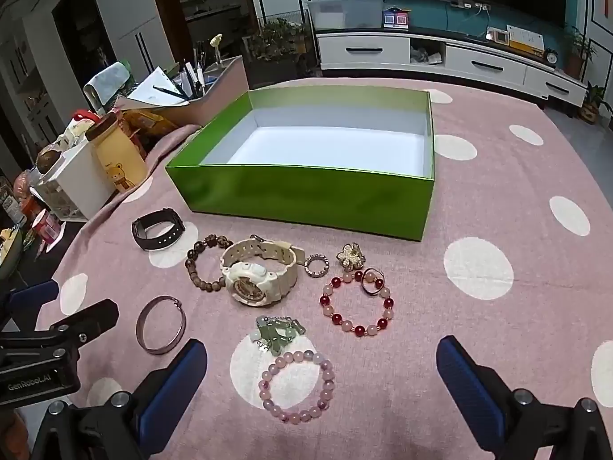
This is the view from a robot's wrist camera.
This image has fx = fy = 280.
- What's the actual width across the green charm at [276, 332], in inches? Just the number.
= 1.4
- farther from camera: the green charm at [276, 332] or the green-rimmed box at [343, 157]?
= green-rimmed box
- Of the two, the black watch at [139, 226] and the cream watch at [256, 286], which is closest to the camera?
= cream watch
